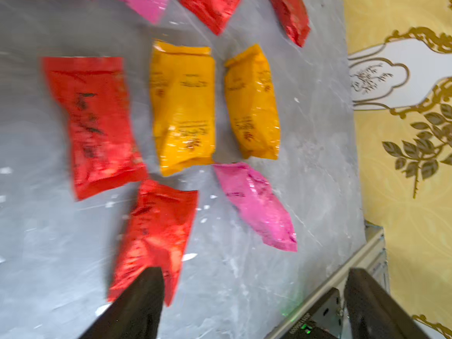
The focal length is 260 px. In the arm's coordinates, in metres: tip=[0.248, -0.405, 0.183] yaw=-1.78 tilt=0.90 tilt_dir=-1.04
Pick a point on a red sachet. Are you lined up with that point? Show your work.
Red sachet: at (153, 232)
Going straight down, the gripper lands at: (109, 212)
Offset right in the picture ≈ 0.025 m
Offset up in the picture ≈ -0.014 m
Picture right, in the arm's axes = (cos(yaw), sin(yaw)) = (cos(-1.78), sin(-1.78)) = (-0.208, -0.978)
Picture up, in the arm's axes = (-sin(yaw), cos(yaw)) = (0.978, -0.208)
Move = offset right * picture right + offset up * picture up = 0.025 * (-0.208, -0.978) + (-0.014) * (0.978, -0.208) = (-0.019, -0.022) m
Target = tip + move = (0.248, -0.405) + (-0.019, -0.022) = (0.229, -0.427) m
Distance to move = sqrt((-0.019)^2 + (-0.022)^2) = 0.029 m
Lined up (within 0.02 m)? 0.029 >= 0.02, so no
